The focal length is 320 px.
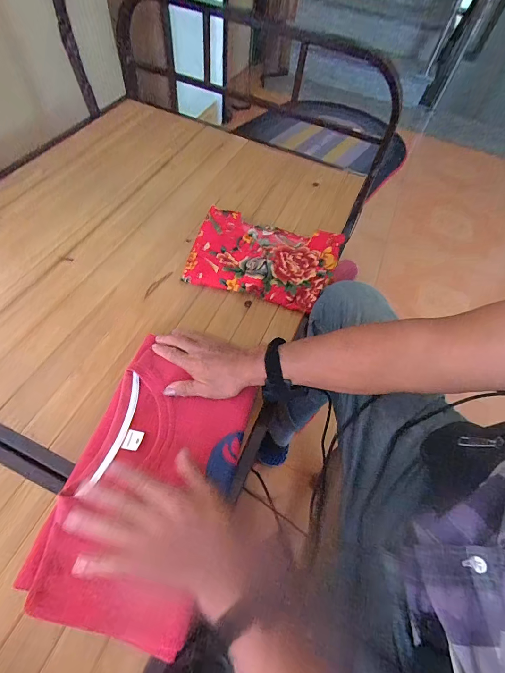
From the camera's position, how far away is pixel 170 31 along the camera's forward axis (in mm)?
1264

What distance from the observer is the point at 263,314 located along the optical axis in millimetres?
635

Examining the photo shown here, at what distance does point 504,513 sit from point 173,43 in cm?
178.9

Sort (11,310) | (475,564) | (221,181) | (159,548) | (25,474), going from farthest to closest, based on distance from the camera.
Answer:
1. (221,181)
2. (11,310)
3. (25,474)
4. (159,548)
5. (475,564)

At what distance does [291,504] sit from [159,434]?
0.44 meters

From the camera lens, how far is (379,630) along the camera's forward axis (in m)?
0.33

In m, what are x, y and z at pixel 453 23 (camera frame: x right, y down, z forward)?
(0.905, -1.410, 1.464)

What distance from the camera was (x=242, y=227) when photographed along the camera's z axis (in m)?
0.76

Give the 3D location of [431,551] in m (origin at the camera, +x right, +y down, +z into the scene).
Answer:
(0.154, 0.184, 0.279)

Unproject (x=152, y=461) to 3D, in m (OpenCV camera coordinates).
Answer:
(-0.138, 0.172, 0.447)

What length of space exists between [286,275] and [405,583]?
0.51m

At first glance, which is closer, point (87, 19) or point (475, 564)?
point (475, 564)

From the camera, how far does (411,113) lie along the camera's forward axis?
6.989 ft

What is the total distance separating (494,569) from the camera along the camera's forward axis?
0.832ft

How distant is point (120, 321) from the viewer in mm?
611

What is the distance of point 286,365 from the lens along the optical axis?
1.403 feet

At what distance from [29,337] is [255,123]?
1533mm

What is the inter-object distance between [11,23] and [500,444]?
1480mm

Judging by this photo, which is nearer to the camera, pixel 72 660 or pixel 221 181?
pixel 72 660

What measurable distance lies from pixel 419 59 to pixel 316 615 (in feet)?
9.26

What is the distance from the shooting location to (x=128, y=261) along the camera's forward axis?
2.225ft

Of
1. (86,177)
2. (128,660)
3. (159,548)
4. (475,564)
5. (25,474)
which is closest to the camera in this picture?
(475,564)

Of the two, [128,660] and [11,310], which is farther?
[11,310]
